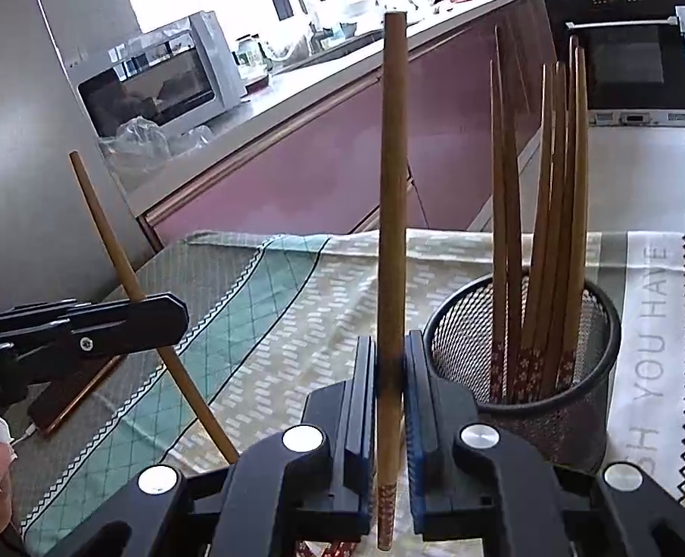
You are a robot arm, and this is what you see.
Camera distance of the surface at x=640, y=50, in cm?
169.7 cm
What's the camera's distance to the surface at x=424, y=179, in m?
1.366 m
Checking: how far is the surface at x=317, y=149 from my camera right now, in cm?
102.0 cm
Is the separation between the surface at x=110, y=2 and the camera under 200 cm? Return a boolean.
true
